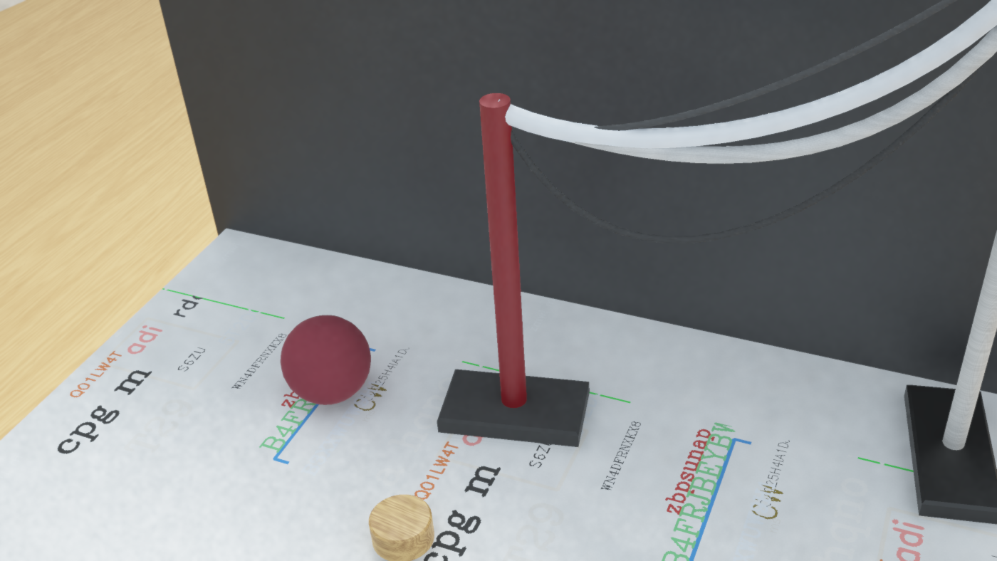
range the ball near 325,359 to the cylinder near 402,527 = 5.7 inches
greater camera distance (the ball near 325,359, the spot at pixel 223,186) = the spot at pixel 223,186
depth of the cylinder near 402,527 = 27.9 inches
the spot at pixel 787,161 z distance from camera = 30.1 inches
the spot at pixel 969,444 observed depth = 29.4 inches
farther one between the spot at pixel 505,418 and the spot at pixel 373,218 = the spot at pixel 373,218
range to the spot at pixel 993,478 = 28.5 inches
